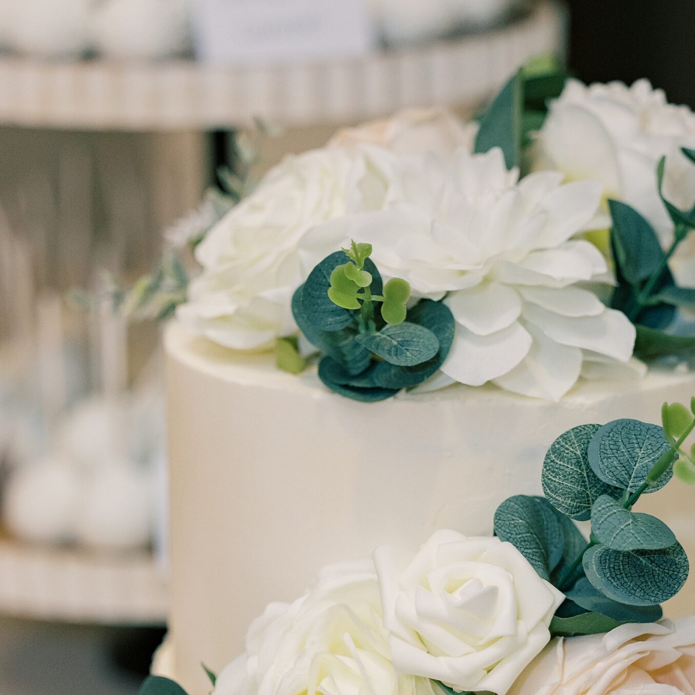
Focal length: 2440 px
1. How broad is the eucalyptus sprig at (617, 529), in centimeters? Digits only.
4.2
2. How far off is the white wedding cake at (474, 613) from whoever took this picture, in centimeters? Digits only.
62.5
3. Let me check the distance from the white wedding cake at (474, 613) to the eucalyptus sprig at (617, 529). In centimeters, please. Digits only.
4.3
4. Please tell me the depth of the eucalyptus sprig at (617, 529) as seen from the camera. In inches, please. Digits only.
24.2
